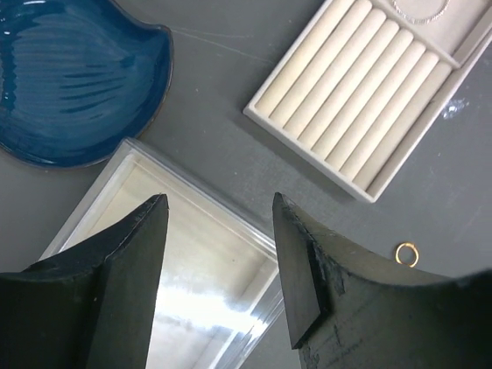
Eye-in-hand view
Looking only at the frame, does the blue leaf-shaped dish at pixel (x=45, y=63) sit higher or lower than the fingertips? higher
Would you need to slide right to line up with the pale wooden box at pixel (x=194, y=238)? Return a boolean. false
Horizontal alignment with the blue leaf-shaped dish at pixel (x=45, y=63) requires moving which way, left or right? left
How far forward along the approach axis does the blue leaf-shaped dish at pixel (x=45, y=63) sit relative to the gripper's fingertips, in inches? around 6.3 in
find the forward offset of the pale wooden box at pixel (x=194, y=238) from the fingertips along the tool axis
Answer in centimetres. around 4.0 cm
